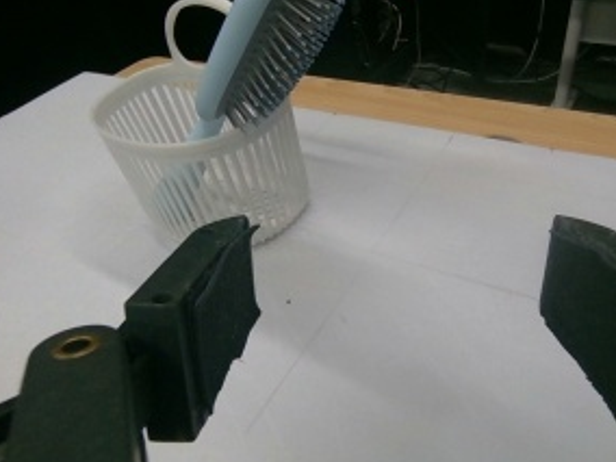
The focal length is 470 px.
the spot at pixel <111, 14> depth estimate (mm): 1335
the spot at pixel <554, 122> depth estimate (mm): 405
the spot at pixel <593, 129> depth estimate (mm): 387
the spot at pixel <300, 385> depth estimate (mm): 247
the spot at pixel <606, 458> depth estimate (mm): 186
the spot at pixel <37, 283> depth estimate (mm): 353
